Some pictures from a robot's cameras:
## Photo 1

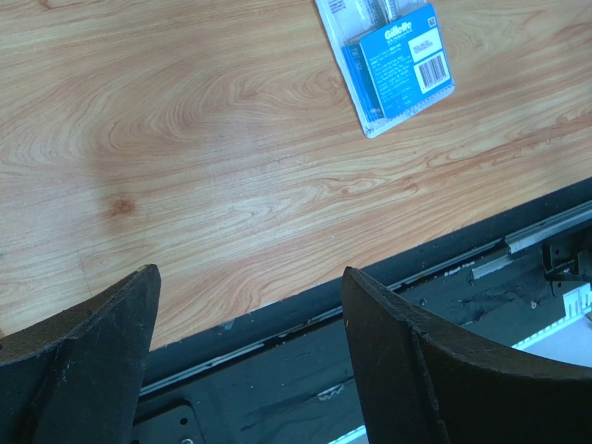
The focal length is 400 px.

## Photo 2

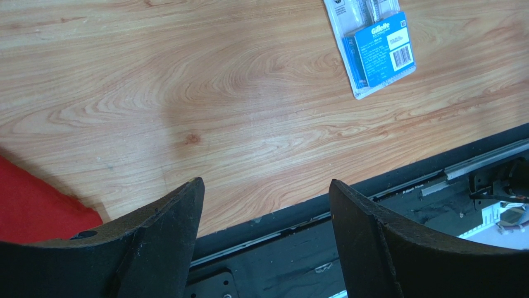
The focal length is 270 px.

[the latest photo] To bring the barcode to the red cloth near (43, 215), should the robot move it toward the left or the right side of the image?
Left.
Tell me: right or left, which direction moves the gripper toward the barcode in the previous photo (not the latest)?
Right.
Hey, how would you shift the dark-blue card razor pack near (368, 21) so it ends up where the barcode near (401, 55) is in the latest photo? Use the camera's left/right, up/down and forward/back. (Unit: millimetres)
Right: 44 millimetres / down: 40 millimetres / forward: 6 millimetres.
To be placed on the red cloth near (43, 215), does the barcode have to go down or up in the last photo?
Down.
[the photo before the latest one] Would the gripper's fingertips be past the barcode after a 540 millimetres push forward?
Yes.
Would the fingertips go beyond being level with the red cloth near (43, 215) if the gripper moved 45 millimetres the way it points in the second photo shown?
Yes.
